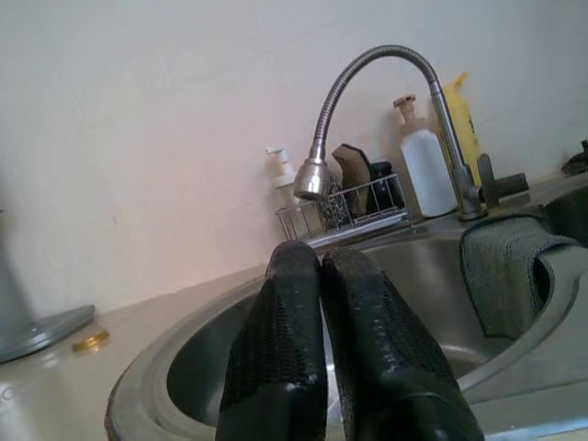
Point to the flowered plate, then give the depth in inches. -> not in this picture
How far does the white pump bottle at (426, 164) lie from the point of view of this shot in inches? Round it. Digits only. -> 22
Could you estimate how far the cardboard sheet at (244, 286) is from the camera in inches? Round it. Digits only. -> no cardboard sheet visible
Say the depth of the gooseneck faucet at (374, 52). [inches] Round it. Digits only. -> 18
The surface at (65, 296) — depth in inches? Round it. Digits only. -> 30
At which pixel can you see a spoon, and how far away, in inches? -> spoon not visible
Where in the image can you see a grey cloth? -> (500, 266)
